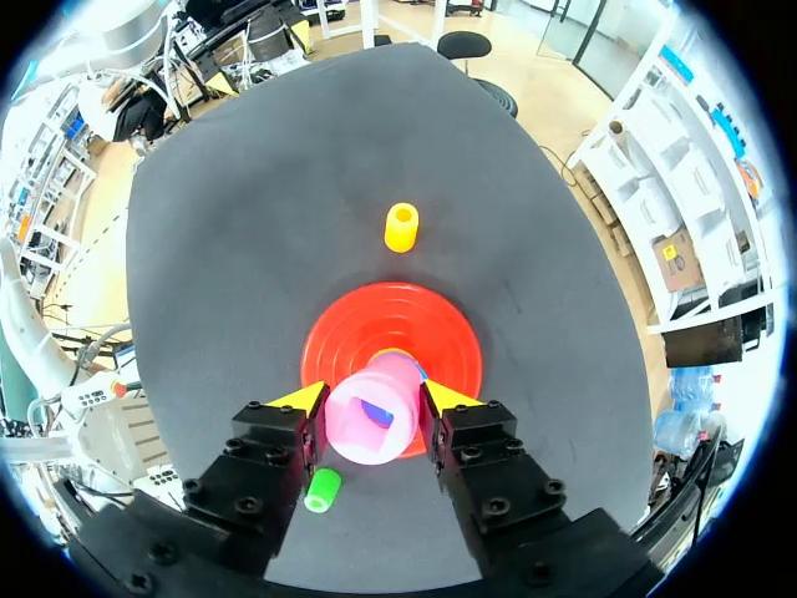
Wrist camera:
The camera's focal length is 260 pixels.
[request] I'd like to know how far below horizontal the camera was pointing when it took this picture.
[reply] 80°
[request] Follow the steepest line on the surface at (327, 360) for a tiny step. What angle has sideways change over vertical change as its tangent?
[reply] 86°
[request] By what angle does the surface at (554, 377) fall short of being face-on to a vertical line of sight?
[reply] 0°
